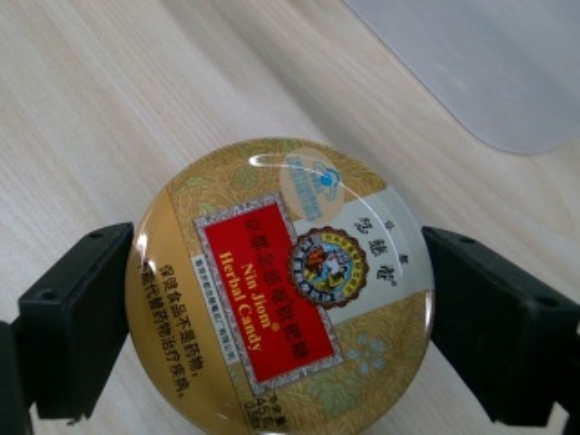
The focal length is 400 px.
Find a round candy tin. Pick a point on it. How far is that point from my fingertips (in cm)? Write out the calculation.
Where the fingertips would meet: at (266, 240), depth ≈ 11.2 cm
Round candy tin: at (280, 274), depth ≈ 7.5 cm
Ahead = object depth - fingertip depth = 7.5 - 11.2 = -3.7 cm
Right of the fingertips ≈ 0.0 cm
Down from the fingertips ≈ 0.4 cm
Total distance = sqrt(ahead^2 + right^2 + down^2) = sqrt((-3.7)^2 + 0.0^2 + 0.4^2) = 3.7 cm
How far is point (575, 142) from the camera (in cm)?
15.4
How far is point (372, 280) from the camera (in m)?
0.075
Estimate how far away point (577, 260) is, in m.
0.143
